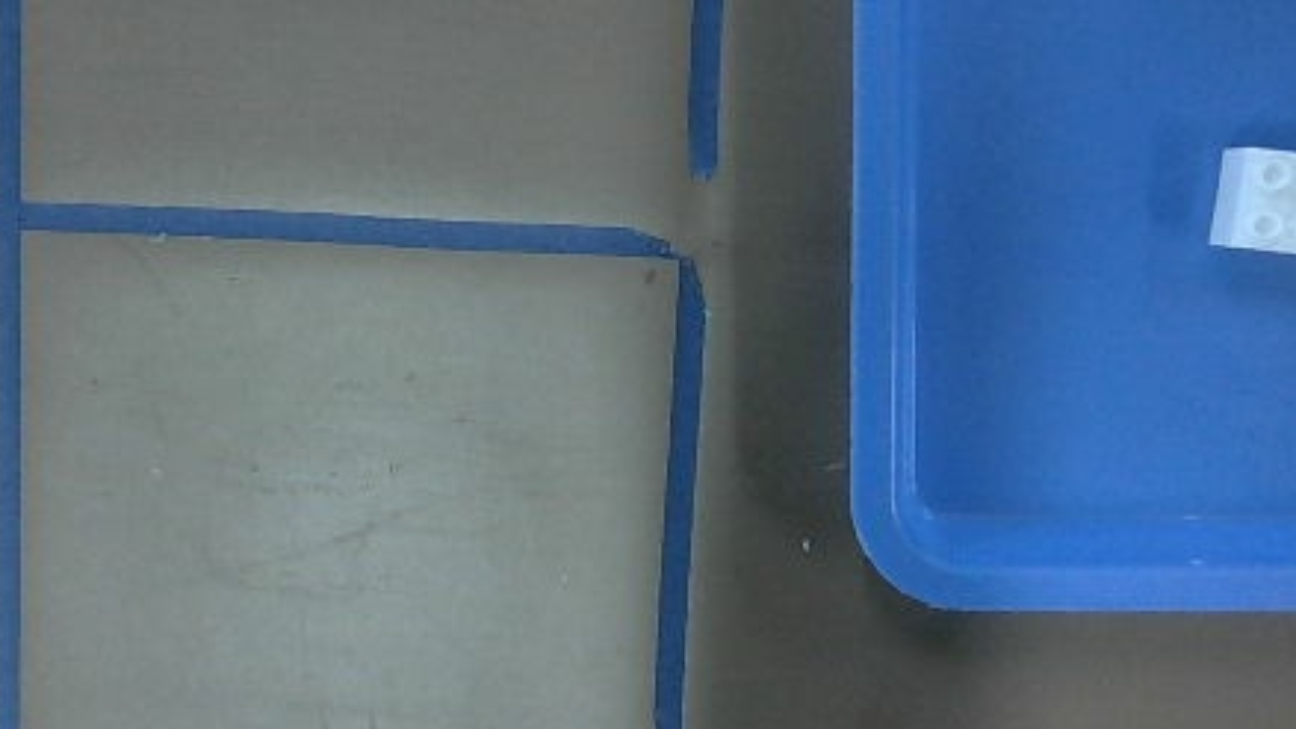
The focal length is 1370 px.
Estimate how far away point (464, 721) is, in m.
0.493
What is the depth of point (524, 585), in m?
0.487
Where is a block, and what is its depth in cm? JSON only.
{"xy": [1282, 199], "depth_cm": 43.6}
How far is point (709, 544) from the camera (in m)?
0.481
